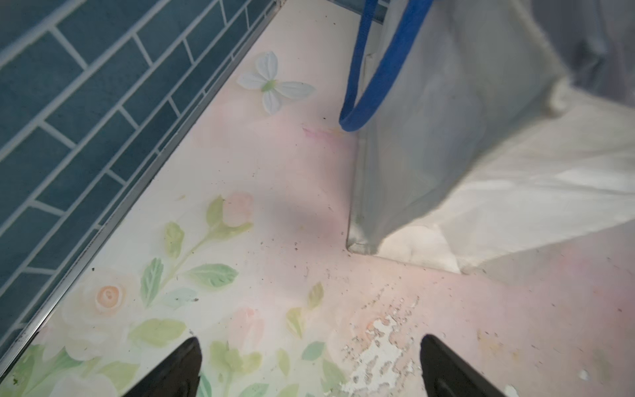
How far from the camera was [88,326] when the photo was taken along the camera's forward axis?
23.0 cm

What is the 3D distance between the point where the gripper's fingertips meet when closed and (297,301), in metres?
0.170

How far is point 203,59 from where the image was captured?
36.3 cm

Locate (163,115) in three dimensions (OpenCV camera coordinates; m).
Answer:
(-0.224, -0.130, 0.334)

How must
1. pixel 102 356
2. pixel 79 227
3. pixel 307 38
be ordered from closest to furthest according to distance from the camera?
pixel 102 356
pixel 79 227
pixel 307 38

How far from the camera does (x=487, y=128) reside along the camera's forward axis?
0.284 feet

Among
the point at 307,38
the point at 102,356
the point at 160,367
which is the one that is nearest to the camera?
the point at 160,367

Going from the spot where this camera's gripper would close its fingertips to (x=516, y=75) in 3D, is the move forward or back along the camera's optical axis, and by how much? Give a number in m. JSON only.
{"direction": "back", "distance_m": 0.020}

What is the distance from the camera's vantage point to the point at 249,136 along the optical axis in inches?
12.61

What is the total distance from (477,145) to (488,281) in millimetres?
274

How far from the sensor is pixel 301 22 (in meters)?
0.405

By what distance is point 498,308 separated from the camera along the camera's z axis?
27.6 centimetres

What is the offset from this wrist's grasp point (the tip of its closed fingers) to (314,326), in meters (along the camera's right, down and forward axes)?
(0.002, 0.075, 0.155)

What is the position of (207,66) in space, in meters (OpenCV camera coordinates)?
(-0.178, -0.223, 0.376)

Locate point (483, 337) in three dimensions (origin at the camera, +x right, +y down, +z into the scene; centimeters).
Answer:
(20.5, 14.5, 26.5)

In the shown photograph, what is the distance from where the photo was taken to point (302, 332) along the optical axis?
0.248 metres

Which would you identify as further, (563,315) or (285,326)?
(563,315)

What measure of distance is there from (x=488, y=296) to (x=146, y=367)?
398mm

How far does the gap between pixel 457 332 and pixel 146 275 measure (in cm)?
36.7

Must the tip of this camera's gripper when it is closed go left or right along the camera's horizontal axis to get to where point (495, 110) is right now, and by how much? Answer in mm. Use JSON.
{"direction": "right", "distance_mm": 69}

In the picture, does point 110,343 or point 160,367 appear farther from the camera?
point 110,343

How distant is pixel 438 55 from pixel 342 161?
0.663ft

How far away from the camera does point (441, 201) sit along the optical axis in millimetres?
115

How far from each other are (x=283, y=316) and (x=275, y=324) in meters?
0.011

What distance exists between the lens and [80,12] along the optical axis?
20.1cm

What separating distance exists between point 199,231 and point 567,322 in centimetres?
47.6

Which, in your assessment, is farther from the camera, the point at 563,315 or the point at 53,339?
the point at 563,315
